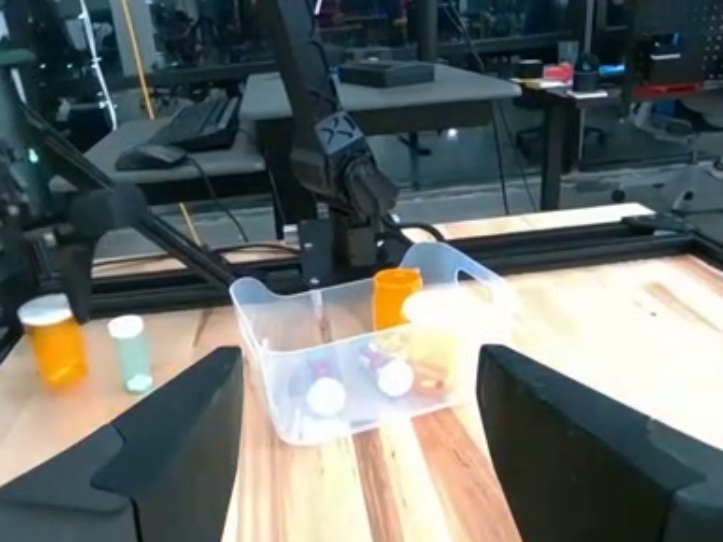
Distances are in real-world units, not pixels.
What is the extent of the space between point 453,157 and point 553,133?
110.4 cm

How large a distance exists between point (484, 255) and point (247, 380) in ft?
1.051

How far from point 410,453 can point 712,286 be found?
0.387 metres

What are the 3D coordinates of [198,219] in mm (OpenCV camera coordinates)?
(-272, -86, 989)

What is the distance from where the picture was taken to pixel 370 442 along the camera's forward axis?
42.4 cm

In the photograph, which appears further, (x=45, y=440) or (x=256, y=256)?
(x=256, y=256)

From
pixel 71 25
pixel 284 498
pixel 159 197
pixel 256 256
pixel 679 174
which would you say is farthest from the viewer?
pixel 679 174

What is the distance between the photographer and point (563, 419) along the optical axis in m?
0.078

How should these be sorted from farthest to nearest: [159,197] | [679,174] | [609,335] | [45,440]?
[679,174]
[159,197]
[609,335]
[45,440]

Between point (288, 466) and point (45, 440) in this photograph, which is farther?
point (45, 440)

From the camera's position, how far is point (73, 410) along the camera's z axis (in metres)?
0.469

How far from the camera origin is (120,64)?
10.910ft

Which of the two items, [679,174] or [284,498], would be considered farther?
[679,174]

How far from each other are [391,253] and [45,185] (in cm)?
34.0

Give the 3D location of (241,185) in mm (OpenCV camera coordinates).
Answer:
(-197, -139, 977)

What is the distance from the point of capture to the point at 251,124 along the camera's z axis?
964 mm

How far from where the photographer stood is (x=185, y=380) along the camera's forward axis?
0.286 ft

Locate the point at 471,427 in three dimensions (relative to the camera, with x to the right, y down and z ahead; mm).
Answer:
(76, 109, 433)

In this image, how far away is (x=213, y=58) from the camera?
11.177ft

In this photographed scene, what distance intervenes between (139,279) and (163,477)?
638 millimetres

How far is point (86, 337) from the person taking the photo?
1.906ft

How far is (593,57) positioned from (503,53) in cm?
120.3

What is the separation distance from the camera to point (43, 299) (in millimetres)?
466
